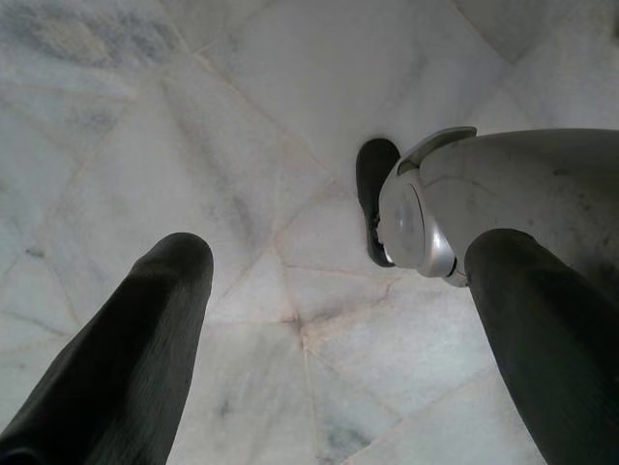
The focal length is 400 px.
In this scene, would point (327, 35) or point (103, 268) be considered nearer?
point (327, 35)

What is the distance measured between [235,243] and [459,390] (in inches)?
16.83

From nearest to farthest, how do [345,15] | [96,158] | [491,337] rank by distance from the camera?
1. [491,337]
2. [345,15]
3. [96,158]

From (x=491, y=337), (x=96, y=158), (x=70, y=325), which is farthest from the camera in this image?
(x=70, y=325)

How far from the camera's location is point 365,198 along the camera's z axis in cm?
56.5

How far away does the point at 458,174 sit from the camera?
0.20 metres

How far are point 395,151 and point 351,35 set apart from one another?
17.0 cm

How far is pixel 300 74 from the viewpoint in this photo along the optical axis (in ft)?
1.81

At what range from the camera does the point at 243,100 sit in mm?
562

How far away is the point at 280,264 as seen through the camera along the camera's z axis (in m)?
0.61

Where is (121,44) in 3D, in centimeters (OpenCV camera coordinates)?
(-27.2, -26.6, 55.9)

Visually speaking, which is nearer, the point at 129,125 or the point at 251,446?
the point at 129,125

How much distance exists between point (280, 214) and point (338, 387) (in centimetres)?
29.6

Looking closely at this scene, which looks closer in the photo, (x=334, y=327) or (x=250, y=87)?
(x=250, y=87)

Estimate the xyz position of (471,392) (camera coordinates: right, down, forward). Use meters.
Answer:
(0.255, 0.259, 0.632)

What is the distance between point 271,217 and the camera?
23.42 inches

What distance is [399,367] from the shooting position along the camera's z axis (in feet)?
2.07

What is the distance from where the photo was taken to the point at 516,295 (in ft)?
0.26

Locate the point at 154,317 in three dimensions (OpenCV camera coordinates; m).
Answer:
(-0.027, 0.015, 0.067)

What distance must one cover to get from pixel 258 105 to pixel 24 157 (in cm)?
36.7

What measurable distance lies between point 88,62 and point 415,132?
0.48m

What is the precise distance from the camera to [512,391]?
0.08 metres

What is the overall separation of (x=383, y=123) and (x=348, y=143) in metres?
0.06
